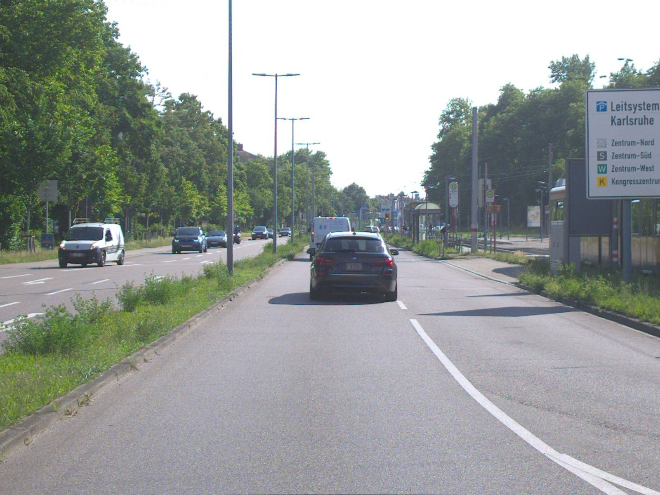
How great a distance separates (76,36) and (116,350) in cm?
5901

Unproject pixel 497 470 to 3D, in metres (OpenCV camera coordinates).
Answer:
(1.06, 1.40, 8.96)

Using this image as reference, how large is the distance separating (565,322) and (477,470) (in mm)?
14996

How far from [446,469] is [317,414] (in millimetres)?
2885

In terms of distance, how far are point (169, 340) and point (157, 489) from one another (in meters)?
9.91

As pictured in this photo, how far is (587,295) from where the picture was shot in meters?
29.5

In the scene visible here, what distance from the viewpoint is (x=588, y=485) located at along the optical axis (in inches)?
334

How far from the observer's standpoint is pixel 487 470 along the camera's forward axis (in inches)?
353

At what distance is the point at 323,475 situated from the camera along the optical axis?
8753 mm

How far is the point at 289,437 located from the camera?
33.7ft

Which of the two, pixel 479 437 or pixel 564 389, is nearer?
pixel 479 437

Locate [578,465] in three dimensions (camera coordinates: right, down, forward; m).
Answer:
(1.61, 1.40, 9.16)

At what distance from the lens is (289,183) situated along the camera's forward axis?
67.6 meters

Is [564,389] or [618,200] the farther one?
[618,200]

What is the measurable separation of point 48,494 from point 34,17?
6518cm

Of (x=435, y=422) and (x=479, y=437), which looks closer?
(x=479, y=437)

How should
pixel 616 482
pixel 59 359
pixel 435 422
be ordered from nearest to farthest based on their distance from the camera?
1. pixel 616 482
2. pixel 435 422
3. pixel 59 359

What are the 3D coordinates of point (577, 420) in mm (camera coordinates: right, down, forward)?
(2018, 1396, 11516)

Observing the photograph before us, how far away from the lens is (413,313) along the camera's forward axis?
25.7 metres

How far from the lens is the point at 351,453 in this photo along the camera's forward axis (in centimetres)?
963

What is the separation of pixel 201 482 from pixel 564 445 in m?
2.98

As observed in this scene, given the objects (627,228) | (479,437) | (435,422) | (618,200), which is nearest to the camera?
(479,437)

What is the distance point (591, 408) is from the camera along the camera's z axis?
12171mm
